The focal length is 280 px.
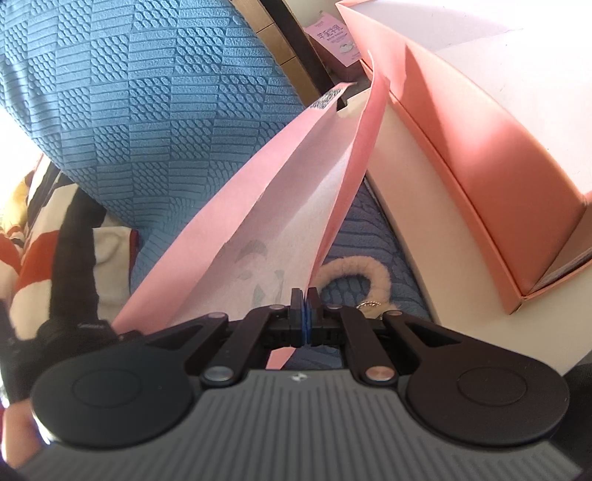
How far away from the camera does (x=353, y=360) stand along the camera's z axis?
0.206ft

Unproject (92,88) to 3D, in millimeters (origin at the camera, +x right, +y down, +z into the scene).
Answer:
(-285, -204, 258)

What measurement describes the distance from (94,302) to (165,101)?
0.309 metres

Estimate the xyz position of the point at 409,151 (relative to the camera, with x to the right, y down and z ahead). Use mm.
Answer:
(101, -78, 229)

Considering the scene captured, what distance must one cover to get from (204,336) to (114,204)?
0.428m

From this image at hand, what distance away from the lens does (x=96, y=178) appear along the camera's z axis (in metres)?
0.344

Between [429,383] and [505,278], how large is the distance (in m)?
0.133

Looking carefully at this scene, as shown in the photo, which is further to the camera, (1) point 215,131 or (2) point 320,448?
(1) point 215,131

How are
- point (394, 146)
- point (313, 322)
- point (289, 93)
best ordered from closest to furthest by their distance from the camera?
point (313, 322), point (394, 146), point (289, 93)

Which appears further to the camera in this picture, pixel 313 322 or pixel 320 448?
pixel 313 322

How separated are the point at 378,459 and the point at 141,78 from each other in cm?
41.5

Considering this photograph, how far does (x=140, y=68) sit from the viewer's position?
0.881ft

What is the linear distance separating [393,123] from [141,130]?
334mm

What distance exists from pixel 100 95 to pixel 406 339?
1.408 ft

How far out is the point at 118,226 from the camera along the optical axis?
39.1 cm

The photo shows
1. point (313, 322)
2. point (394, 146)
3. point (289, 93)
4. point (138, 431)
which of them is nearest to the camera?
point (138, 431)

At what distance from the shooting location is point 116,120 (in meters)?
0.304

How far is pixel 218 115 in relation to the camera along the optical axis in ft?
1.132

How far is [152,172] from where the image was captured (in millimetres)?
374

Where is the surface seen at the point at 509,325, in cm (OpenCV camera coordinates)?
(13.4, 5.7, 12.9)

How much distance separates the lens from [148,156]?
0.356 m

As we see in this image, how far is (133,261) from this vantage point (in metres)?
0.388

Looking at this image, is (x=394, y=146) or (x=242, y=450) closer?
(x=242, y=450)
